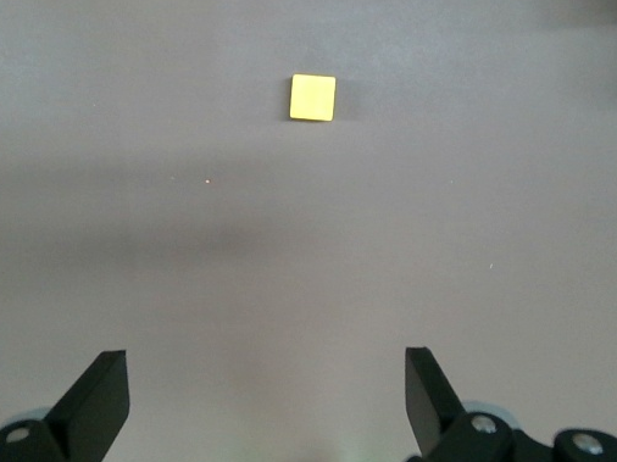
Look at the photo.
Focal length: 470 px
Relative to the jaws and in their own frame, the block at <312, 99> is thirty-two millimetres to the right, one hundred fifteen millimetres up and four hundred one millimetres forward.
